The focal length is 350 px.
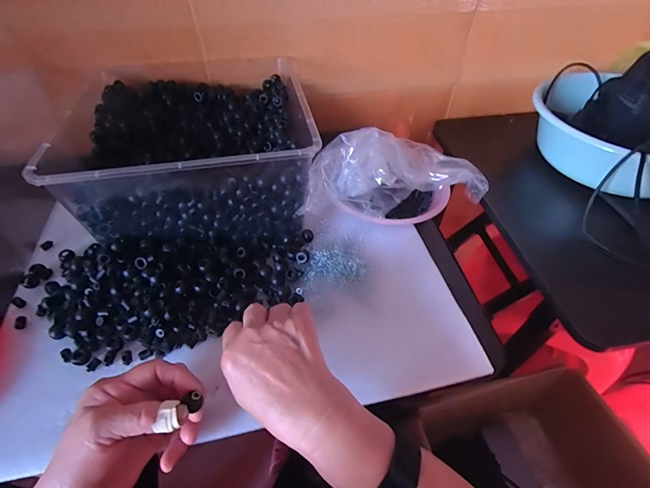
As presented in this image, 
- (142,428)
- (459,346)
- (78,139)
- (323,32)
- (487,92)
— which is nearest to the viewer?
(142,428)

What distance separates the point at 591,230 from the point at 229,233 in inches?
21.20

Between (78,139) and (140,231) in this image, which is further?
(78,139)

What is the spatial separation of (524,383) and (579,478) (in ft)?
0.557

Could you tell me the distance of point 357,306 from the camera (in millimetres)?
433

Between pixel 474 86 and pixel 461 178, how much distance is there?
0.313 metres

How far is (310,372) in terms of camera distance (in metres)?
0.283

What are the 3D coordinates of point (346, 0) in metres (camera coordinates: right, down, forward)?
(0.034, -0.390, 0.570)

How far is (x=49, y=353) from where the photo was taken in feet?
1.217

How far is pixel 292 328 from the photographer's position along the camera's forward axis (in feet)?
1.002

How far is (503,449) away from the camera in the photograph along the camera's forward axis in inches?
22.24

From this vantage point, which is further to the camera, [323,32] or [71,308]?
[323,32]

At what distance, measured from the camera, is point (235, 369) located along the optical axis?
0.952 feet

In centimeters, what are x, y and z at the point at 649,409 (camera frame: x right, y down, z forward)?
(80.9, 41.3, 88.5)

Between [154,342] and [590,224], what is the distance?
2.063 ft

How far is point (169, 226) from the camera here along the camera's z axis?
1.385ft

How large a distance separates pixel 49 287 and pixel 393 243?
421mm

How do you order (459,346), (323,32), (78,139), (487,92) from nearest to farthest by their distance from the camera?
(459,346)
(78,139)
(323,32)
(487,92)

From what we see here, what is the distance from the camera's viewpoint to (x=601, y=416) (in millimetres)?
521

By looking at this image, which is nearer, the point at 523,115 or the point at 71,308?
the point at 71,308

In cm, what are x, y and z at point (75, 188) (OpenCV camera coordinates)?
(-24.8, -5.5, 35.2)

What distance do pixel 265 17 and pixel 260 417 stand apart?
55.9cm

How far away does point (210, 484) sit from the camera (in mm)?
979
